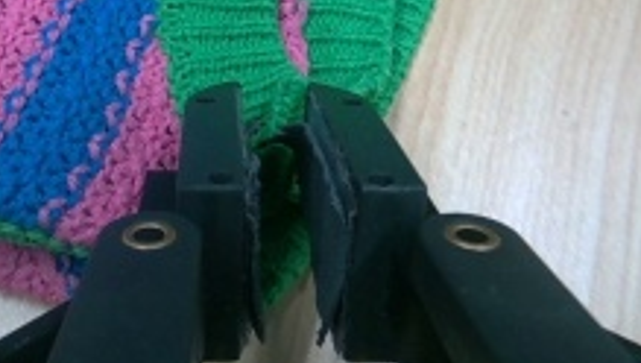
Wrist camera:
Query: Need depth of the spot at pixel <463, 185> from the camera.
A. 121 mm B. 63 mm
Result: A
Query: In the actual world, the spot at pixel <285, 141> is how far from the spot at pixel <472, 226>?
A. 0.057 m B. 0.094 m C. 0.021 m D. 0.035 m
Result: D
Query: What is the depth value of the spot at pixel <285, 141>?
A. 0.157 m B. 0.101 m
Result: B
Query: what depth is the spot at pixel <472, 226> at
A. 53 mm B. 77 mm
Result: B
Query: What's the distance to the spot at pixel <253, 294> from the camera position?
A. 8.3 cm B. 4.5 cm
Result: A
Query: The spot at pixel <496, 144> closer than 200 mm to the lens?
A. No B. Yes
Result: B
